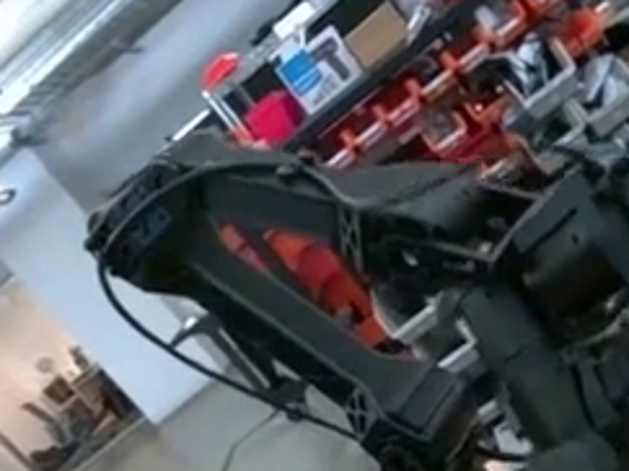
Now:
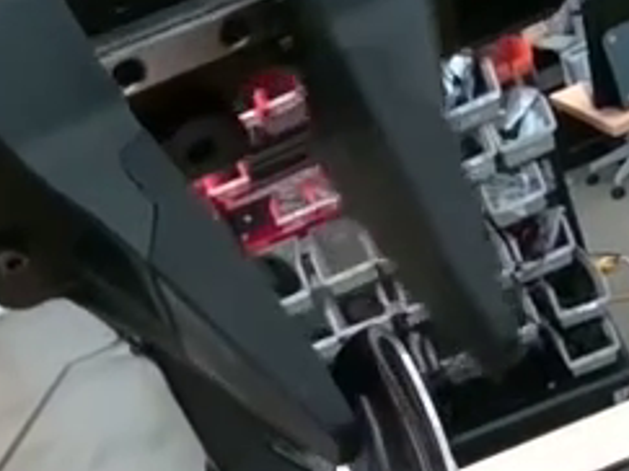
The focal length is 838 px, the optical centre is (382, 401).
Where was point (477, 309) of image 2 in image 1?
moved
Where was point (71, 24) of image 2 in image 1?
moved
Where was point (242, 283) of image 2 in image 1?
moved
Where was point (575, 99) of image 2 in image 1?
out of view
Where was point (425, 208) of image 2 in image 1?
moved
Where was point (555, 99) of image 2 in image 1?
out of view
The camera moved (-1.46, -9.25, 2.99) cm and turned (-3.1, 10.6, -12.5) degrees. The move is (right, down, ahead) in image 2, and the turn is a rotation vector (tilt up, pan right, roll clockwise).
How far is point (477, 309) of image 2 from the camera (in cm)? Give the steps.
Match in image 1: it moved, so can't triangulate
Estimated depth ~ 11.6 cm
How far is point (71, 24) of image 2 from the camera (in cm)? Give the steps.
Match in image 1: it moved, so can't triangulate
Estimated depth ~ 11.5 cm
